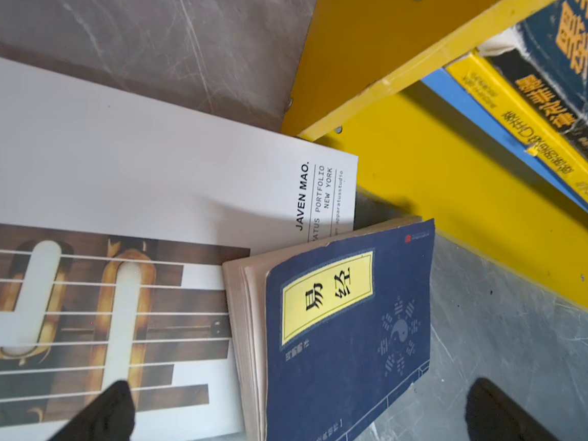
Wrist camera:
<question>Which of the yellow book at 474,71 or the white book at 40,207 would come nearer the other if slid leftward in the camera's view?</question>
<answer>the yellow book</answer>
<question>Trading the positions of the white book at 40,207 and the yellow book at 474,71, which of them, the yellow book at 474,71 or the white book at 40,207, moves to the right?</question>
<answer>the white book</answer>
